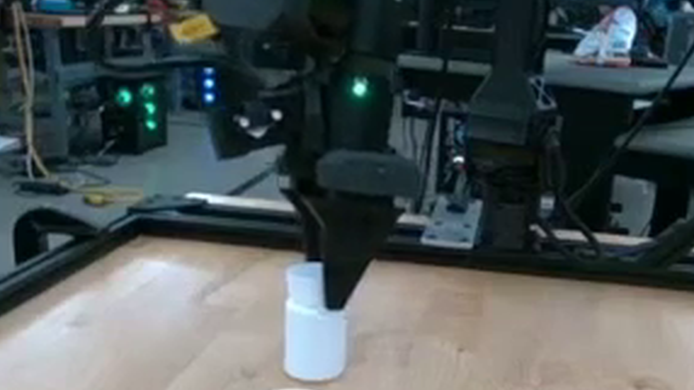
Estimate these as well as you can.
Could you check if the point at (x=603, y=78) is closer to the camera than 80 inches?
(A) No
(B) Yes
B

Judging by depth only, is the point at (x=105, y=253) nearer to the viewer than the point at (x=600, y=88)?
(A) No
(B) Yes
B

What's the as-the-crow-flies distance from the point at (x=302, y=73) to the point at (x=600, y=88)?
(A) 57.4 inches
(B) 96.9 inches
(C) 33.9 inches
C

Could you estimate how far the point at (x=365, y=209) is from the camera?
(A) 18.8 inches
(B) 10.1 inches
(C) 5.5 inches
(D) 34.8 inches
A

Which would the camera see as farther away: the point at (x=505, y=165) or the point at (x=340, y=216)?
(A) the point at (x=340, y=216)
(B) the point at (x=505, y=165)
B

